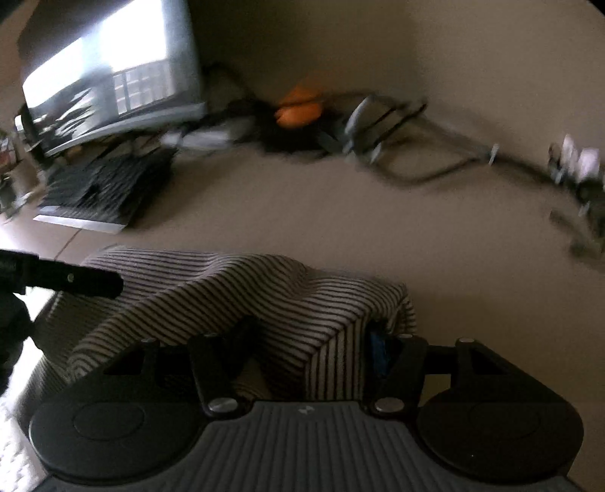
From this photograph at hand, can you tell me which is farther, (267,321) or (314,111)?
(314,111)

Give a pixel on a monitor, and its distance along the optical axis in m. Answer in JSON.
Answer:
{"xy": [113, 76], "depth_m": 0.268}

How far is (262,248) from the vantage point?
25.0 centimetres

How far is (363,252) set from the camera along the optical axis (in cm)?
23.1

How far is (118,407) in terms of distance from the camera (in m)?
0.047

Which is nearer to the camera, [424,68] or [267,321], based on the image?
[267,321]

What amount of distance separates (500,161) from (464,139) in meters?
0.053

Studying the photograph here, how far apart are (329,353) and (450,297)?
12.8 cm

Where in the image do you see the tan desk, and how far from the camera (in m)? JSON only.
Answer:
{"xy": [303, 212], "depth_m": 0.273}

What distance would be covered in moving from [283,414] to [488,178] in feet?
1.022

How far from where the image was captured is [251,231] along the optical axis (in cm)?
26.7

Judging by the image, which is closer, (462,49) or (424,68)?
(462,49)

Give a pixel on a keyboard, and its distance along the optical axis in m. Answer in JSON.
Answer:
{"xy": [98, 193], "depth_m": 0.329}

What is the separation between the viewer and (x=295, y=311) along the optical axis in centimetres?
12.5

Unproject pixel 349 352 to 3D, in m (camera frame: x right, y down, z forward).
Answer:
(0.017, 0.040, 0.108)

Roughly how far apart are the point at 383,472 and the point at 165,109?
14.61 inches

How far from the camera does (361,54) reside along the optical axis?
0.265m

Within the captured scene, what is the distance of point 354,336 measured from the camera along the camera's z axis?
11.1 centimetres

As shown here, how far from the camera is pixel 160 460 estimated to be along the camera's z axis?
0.037 metres

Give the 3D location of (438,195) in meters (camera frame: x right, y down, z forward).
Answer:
(0.132, -0.058, 0.257)
